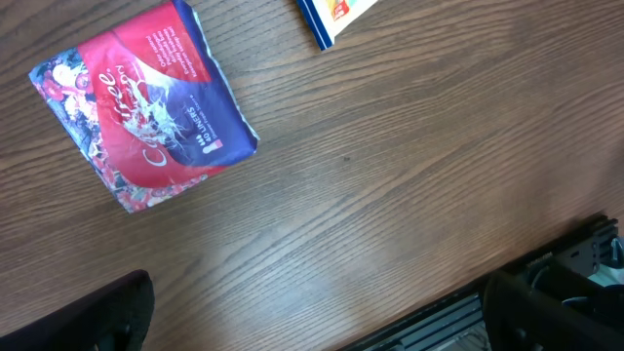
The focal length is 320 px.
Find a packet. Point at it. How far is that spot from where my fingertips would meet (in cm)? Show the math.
Where the fingertips would meet: at (309, 288), depth ≈ 9.5 cm
Packet: at (135, 91), depth ≈ 23.0 cm
Ahead = object depth - fingertip depth = 23.0 - 9.5 = 13.5 cm
Right of the fingertips ≈ -12.9 cm
Down from the fingertips ≈ -9.6 cm
Total distance = sqrt(ahead^2 + right^2 + down^2) = sqrt(13.5^2 + (-12.9)^2 + (-9.6)^2) = 21.0 cm
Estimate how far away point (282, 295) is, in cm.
37.6
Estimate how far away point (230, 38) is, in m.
0.291
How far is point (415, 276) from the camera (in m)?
0.422
